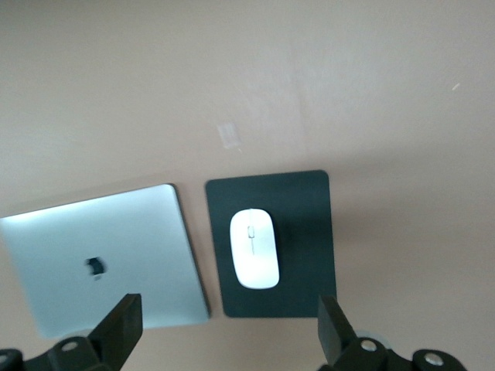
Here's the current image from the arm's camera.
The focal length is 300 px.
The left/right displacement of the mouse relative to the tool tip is 17 mm to the right.
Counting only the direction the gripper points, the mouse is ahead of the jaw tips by 231 mm.
